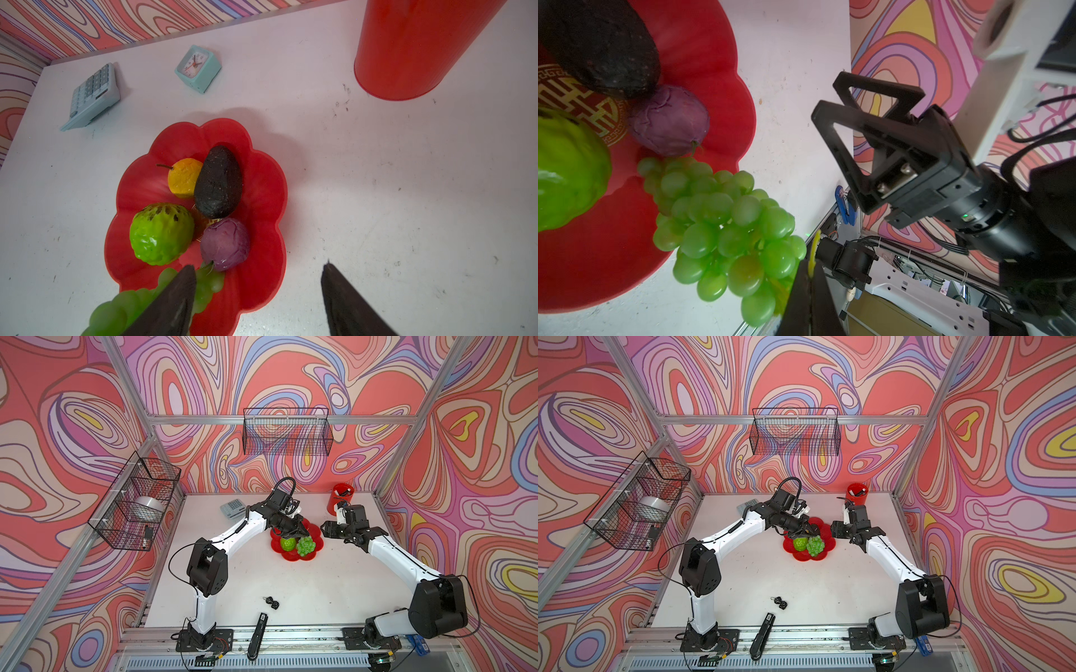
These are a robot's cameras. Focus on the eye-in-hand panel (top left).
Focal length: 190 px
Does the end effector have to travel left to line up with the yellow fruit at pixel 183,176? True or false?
True
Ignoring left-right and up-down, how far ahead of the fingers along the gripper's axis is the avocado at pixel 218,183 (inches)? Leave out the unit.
5.1
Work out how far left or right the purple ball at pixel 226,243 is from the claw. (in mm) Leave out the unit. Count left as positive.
34
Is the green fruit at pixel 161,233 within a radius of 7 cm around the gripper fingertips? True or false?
False
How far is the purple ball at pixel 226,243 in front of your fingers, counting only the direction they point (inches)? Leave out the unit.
3.4
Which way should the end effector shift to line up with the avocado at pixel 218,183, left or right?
left
